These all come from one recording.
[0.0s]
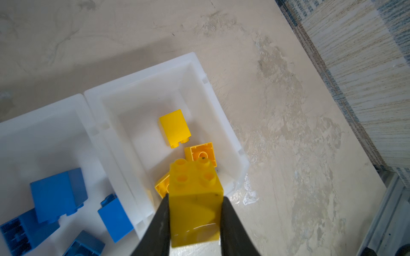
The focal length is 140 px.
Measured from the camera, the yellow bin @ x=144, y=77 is 14.6 centimeters away.
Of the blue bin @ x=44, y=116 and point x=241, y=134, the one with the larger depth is point x=241, y=134.
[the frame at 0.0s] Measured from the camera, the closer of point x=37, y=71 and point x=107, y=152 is point x=107, y=152.
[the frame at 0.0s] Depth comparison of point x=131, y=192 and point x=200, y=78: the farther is point x=200, y=78.
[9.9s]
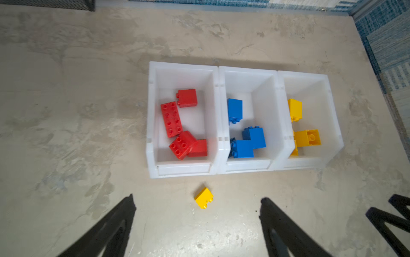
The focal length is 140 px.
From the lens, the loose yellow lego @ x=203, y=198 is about 27.1 centimeters away.
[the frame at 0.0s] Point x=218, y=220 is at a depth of 8.4 centimeters.
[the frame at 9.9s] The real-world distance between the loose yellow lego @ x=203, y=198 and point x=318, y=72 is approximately 44.9 centimeters.
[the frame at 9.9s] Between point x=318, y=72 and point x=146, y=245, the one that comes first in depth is point x=146, y=245.
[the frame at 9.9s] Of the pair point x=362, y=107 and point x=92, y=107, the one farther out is point x=362, y=107.
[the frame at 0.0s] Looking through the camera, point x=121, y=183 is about 12.9 centimeters away.
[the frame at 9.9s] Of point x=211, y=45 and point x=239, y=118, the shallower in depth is point x=239, y=118.
